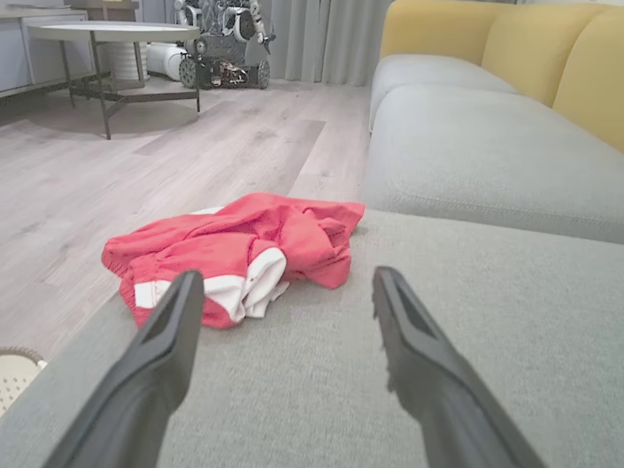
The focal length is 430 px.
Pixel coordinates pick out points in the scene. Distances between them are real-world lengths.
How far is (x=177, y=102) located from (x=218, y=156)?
1093 millimetres

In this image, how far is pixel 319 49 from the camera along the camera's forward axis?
12.415 feet

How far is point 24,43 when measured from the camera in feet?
6.95

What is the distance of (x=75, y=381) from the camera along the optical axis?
29.9 cm

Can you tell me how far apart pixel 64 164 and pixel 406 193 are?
1.48 metres

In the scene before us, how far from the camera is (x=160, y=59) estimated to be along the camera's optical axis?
135.48 inches

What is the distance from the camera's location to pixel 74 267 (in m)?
1.05

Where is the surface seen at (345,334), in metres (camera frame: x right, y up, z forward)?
(0.026, -0.079, 0.337)

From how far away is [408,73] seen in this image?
2.02 meters

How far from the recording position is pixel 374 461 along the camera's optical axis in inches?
9.91

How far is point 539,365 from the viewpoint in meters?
0.32

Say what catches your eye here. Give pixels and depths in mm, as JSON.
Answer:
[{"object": "garment", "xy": [237, 253], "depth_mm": 355}]

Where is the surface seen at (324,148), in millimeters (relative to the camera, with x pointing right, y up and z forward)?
(60, 412, 2094)

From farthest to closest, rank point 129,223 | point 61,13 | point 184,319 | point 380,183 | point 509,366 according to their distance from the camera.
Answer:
point 61,13, point 129,223, point 380,183, point 509,366, point 184,319

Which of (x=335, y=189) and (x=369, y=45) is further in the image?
(x=369, y=45)

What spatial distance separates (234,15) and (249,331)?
11.548ft

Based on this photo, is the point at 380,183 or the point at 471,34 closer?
the point at 380,183

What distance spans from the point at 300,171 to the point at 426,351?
67.65 inches
